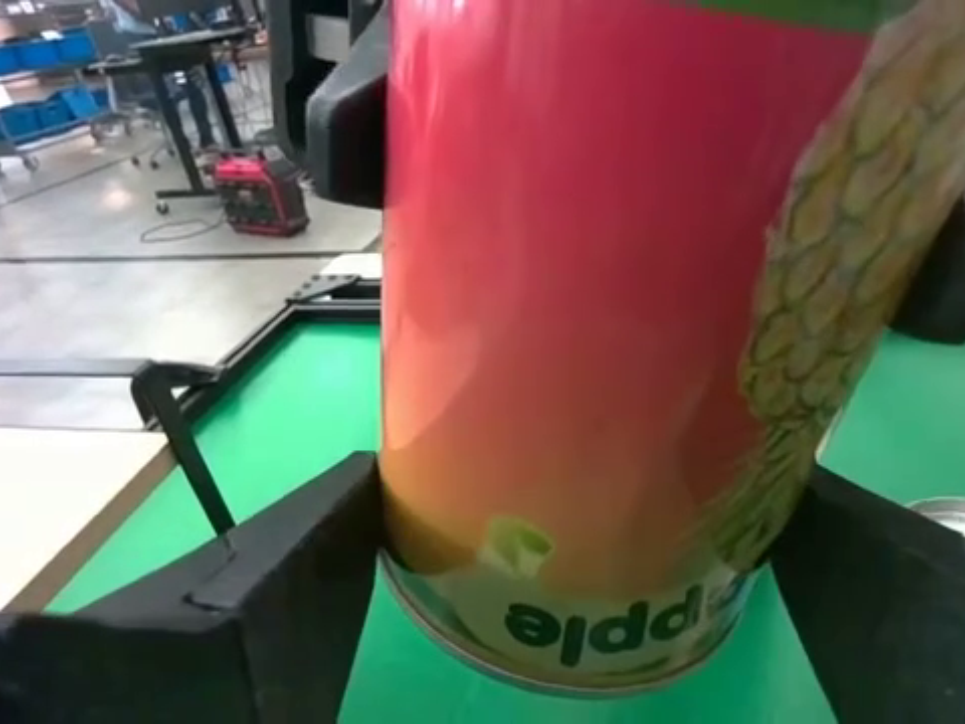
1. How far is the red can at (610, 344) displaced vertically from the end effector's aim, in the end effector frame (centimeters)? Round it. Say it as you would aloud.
four centimetres up
